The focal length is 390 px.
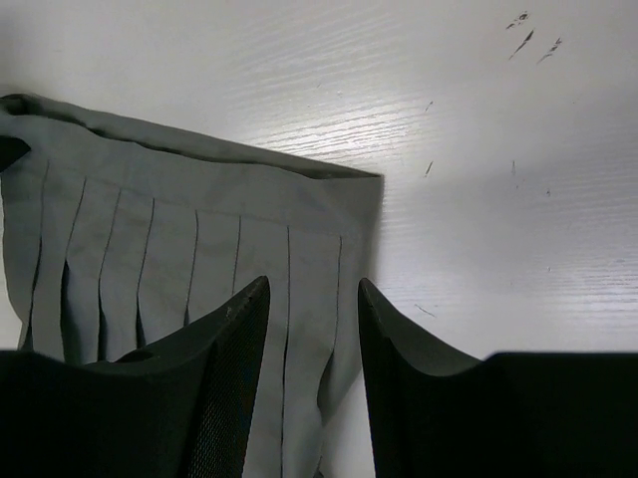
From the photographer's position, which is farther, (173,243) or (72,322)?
(72,322)

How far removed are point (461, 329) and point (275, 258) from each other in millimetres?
137

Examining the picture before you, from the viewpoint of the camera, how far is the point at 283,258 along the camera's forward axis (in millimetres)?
282

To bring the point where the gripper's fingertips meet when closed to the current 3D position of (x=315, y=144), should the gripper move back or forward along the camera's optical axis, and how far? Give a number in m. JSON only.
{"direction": "forward", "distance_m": 0.110}

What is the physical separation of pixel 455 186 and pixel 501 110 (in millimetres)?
49

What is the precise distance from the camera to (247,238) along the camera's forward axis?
0.290m

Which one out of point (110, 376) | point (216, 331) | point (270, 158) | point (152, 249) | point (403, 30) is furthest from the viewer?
point (152, 249)

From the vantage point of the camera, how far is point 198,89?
0.278 metres

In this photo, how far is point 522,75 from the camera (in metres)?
0.206

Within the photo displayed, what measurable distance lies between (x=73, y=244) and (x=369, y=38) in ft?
1.067

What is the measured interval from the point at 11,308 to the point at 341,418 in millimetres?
416

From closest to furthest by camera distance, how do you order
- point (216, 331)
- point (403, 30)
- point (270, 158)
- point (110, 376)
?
point (110, 376) < point (216, 331) < point (403, 30) < point (270, 158)

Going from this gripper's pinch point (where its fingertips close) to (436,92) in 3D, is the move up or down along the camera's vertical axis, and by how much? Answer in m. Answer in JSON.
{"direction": "up", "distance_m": 0.102}

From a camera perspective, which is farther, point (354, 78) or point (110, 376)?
point (354, 78)

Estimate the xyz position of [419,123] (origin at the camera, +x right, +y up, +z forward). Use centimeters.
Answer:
(5.4, 6.7, 23.2)

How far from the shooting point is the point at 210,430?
79mm

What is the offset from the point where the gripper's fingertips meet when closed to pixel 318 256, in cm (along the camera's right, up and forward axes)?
(-0.1, 0.5, 12.7)

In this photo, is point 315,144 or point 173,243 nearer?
point 315,144

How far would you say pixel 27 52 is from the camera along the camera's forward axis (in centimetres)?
32.7

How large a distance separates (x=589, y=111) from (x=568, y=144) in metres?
0.019

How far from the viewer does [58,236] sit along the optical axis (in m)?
0.374

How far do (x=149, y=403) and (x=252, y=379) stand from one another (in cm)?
7.2

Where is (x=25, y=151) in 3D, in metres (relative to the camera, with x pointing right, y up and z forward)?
(-0.274, 0.077, 0.351)

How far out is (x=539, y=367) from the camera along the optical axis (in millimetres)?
33

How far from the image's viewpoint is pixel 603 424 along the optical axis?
30mm

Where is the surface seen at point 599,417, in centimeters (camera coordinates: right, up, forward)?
(2.1, -1.4, 3.0)

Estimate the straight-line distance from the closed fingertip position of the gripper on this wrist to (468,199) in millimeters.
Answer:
131
